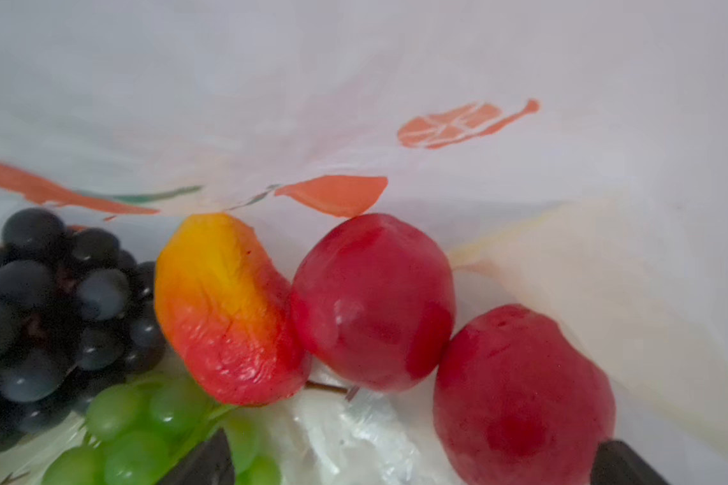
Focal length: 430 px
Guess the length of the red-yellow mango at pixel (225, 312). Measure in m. 0.075m
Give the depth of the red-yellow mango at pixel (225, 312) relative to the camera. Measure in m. 0.155m
